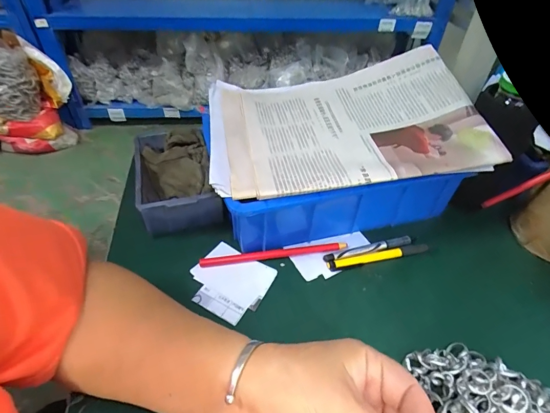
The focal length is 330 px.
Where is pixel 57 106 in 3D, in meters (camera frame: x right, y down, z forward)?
(-1.506, -0.688, 2.313)

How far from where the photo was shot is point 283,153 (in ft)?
1.21

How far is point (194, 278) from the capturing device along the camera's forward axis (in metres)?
0.36

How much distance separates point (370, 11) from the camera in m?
1.65

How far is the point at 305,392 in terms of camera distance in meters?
0.18

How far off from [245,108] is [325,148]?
0.12m

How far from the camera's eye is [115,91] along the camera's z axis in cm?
257.2

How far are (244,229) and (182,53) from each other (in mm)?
1990

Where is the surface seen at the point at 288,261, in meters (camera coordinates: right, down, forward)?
(0.015, 0.063, 0.382)

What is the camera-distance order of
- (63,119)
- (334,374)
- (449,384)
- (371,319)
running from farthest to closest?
(63,119) → (371,319) → (449,384) → (334,374)

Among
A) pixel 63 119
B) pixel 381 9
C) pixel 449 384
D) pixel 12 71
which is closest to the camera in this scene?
pixel 449 384

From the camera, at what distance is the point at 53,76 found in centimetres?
234.4

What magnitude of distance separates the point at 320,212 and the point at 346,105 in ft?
0.49

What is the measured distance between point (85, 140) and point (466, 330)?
239.9cm

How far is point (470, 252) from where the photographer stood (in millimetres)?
408

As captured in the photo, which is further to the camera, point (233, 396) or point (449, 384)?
point (449, 384)

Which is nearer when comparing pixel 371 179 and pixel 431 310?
pixel 371 179

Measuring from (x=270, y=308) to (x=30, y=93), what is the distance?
2508 millimetres

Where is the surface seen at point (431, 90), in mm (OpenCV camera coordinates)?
(185, -137, 396)

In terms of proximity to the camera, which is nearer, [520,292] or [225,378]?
[225,378]

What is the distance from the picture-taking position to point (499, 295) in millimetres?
375

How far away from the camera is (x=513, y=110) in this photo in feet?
1.18

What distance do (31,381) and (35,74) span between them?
9.120 feet
